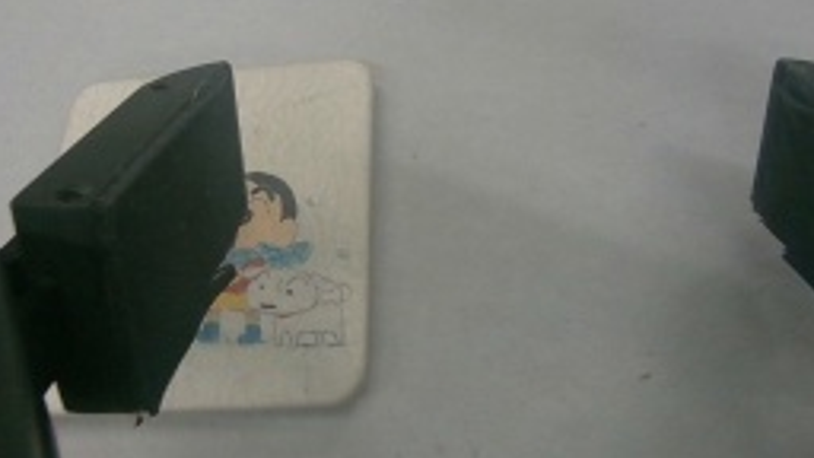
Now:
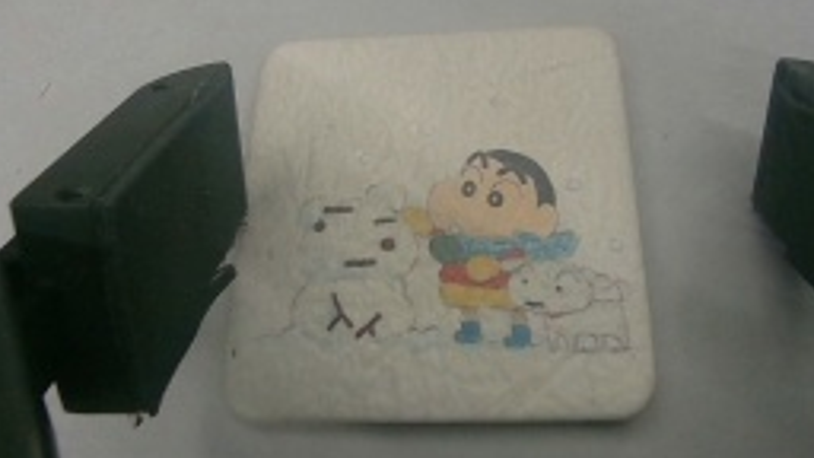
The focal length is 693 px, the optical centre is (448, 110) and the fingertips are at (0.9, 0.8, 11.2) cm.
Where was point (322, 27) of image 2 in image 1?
[133, 67]
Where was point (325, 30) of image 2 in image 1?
[135, 70]
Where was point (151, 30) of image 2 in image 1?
out of view
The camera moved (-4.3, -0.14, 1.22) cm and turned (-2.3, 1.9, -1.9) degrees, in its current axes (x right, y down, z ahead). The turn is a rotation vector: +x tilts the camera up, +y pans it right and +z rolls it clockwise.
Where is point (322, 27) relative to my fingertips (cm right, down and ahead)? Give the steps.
Match in image 1: (133, 67)
Lens distortion: small
With the camera's turn undone = (133, 67) rotated by (2.3, -1.9, 1.9) degrees = (106, 27)
Parallax in x = 106 - 322 = -216 px
Pixels from centre = 106 - 448 = -342 px
Depth = (focal length * move right - pixels from centre * move ahead) / parallax = (693 * (-4.3) - (-342) * 1.22) / (-216) = (-2979.9 - (-417.24)) / (-216) = -2562.66 / (-216) = 11.9 cm
Right of the camera = (x - centre x) * depth / focal length = (322 - 448) * 11.9 / 693 = -2.2 cm
Down from the camera = (y - centre y) * depth / focal length = (27 - 110) * 11.9 / 693 = -1.4 cm
Offset = (right, down, depth) - fingertips = (-2.2, -1.4, 11.9) - (0.9, 0.8, 11.2) = (-3.1, -2.2, 0.7) cm
Between the fingers? no
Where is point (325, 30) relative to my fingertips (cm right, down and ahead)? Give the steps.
Match in image 1: (135, 70)
Lens distortion: small
With the camera's turn undone = (135, 70) rotated by (2.3, -1.9, 1.9) degrees = (108, 30)
Parallax in x = 108 - 325 = -217 px
Pixels from centre = 108 - 448 = -340 px
Depth = (focal length * move right - pixels from centre * move ahead) / parallax = (693 * (-4.3) - (-340) * 1.22) / (-217) = (-2979.9 - (-414.8)) / (-217) = -2565.1 / (-217) = 11.8 cm
Right of the camera = (x - centre x) * depth / focal length = (325 - 448) * 11.8 / 693 = -2.1 cm
Down from the camera = (y - centre y) * depth / focal length = (30 - 110) * 11.8 / 693 = -1.4 cm
Offset = (right, down, depth) - fingertips = (-2.1, -1.4, 11.8) - (0.9, 0.8, 11.2) = (-3.0, -2.2, 0.6) cm
Between the fingers? no
